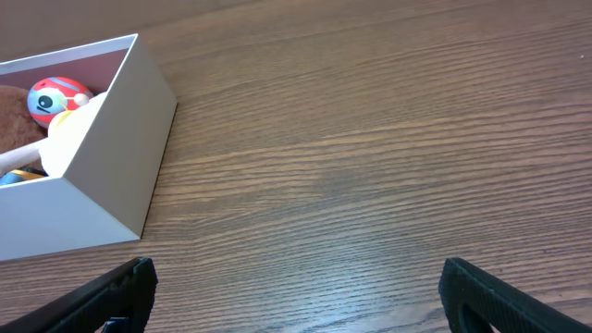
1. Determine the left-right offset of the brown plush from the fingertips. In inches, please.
10.4 inches left
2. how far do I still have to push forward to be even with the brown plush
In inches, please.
7.9 inches
